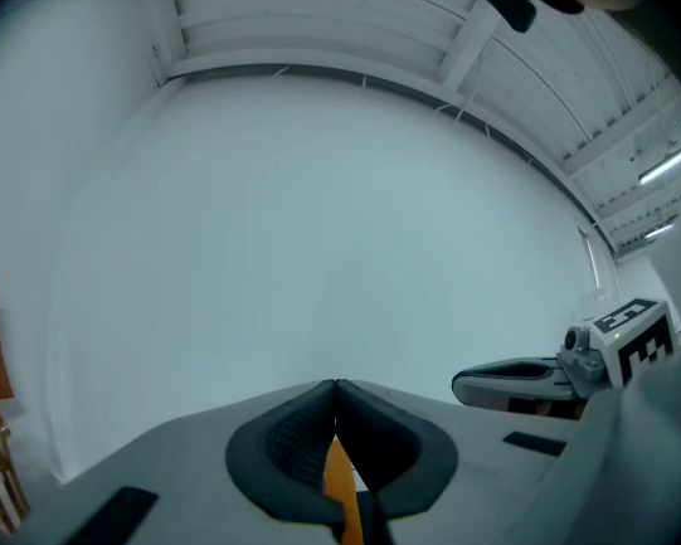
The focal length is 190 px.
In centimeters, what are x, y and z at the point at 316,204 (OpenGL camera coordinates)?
(-8.8, 25.5, -69.3)

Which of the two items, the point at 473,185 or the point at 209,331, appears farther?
the point at 473,185

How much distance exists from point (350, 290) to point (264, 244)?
31.9 cm

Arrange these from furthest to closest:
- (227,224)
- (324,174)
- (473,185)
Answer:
(473,185) > (324,174) > (227,224)

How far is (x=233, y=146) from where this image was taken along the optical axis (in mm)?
720

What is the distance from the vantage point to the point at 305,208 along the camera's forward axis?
0.68m

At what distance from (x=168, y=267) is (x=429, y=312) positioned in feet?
3.05

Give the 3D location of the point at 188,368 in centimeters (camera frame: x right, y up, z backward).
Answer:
(-45.4, -27.9, -43.3)

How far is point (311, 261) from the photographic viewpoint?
0.62 meters

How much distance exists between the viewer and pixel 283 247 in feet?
2.01

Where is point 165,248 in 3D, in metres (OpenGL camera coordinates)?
(-0.610, 0.096, -0.526)

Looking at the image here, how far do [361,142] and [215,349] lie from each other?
1.07m

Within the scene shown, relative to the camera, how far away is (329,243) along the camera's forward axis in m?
0.65

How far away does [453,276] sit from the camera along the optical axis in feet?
2.37

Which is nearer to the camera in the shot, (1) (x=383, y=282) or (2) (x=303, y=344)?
(2) (x=303, y=344)

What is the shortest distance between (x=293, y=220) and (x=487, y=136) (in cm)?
203.2

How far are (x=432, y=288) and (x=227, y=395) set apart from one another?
77.5 centimetres

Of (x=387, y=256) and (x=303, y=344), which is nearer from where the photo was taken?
(x=303, y=344)

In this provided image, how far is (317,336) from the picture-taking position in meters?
0.54

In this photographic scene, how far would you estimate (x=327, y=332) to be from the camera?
553mm

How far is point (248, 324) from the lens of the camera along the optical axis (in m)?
0.51

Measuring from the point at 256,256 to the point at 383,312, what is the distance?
0.45 metres

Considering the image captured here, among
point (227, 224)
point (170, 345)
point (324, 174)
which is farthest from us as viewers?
point (324, 174)
